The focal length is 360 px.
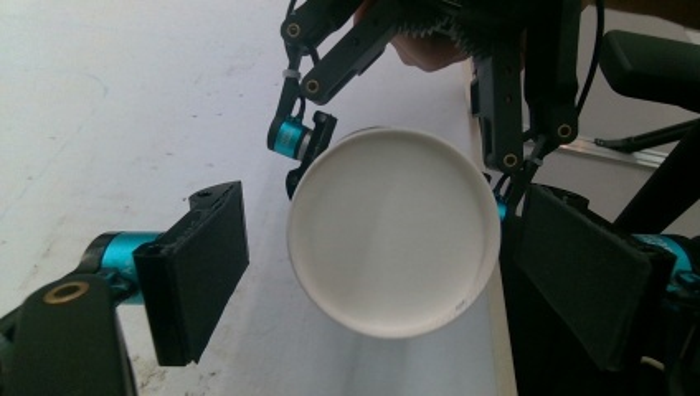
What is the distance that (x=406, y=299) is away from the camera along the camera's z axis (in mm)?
96

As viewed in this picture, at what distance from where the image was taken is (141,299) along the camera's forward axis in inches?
2.81

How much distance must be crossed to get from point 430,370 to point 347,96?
0.224 m

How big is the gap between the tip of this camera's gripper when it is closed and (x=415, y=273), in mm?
22

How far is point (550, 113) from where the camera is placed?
0.445 ft

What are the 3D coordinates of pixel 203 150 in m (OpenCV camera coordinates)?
(-0.108, -0.035, 0.264)

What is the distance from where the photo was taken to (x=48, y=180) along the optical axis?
0.783 ft

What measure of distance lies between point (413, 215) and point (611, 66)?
31.1cm

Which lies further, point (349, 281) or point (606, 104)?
point (606, 104)

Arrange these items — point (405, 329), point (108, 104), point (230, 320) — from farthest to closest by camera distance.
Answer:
1. point (108, 104)
2. point (230, 320)
3. point (405, 329)

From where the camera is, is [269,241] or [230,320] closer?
[230,320]

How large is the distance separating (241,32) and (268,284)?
0.906 ft

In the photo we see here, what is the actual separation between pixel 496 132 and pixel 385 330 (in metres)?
0.088

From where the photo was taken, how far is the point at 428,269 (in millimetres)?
97

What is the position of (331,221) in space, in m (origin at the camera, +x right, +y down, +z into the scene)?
(-0.005, 0.007, 0.097)

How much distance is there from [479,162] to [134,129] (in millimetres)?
267

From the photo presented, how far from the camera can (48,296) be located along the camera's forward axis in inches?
2.40

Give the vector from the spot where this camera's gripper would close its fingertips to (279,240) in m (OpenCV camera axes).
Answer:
(-0.054, 0.019, 0.111)

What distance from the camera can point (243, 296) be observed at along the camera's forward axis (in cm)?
20.2

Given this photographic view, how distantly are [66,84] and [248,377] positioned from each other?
287mm

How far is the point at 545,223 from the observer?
90 millimetres

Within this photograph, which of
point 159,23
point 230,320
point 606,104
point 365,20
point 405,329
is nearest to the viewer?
point 405,329

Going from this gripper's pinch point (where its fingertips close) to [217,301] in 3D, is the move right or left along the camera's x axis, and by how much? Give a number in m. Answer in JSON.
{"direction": "left", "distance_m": 0.041}

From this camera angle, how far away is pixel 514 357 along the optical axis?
0.204m

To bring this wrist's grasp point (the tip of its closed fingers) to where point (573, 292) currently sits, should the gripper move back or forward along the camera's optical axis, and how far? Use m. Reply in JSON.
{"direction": "back", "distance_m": 0.035}

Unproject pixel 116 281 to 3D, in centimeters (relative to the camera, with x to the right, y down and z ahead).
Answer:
(-4.6, 1.7, 7.1)

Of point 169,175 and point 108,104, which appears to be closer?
point 169,175
